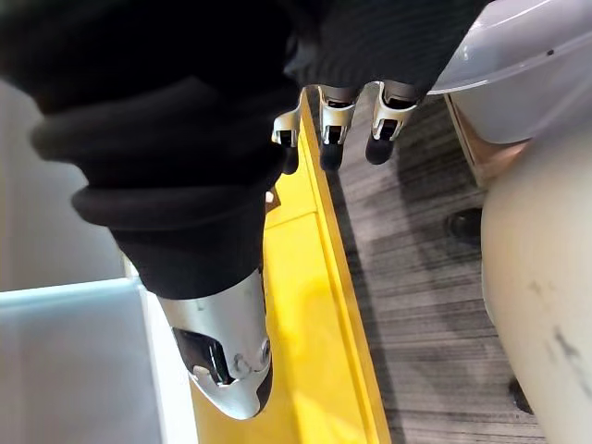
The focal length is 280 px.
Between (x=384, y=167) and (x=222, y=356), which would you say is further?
(x=384, y=167)

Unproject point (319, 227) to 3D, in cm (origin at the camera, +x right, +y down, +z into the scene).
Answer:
(5.1, -0.8, 49.1)

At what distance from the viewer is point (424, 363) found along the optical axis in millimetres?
577

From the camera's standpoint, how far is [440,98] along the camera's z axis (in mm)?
564

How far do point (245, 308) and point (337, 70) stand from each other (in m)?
0.060

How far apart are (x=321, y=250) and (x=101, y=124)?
1.487ft

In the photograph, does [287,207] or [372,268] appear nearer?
[287,207]

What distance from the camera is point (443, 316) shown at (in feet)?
1.833

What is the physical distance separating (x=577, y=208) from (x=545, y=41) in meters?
0.065

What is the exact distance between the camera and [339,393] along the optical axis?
462 mm

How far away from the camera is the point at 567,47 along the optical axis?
0.341 ft

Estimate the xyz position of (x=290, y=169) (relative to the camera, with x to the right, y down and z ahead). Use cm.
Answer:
(0.0, -3.5, 15.5)

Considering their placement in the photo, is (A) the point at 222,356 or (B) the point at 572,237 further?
(B) the point at 572,237

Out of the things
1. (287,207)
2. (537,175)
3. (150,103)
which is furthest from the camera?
(287,207)

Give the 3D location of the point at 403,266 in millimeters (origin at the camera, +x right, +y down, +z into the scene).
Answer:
(245, 76, 603)

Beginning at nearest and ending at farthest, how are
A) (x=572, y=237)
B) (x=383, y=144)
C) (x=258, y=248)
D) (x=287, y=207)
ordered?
(x=258, y=248) → (x=572, y=237) → (x=383, y=144) → (x=287, y=207)

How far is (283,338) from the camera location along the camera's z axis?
0.522 m

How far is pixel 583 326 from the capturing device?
8.5 cm

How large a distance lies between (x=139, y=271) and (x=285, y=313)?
0.486m

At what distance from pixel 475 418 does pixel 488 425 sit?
0.071ft

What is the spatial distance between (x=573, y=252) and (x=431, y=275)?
53.0 centimetres

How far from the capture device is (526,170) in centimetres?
11.6

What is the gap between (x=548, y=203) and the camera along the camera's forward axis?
0.099 meters
